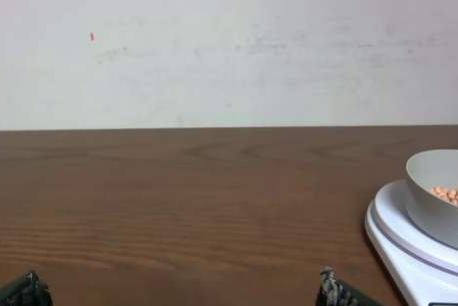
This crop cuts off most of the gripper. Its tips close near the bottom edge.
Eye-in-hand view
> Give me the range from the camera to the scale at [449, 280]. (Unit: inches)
Roughly 10.3 inches.
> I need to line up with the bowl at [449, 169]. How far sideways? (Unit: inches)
Right 10.6 inches.
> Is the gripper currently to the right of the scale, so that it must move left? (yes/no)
No.
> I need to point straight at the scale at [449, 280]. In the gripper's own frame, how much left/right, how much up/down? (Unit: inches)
Right 8.5 inches, down 4.6 inches.
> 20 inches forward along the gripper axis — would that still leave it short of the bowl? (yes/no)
No.
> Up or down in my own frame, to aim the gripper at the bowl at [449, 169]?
Down.
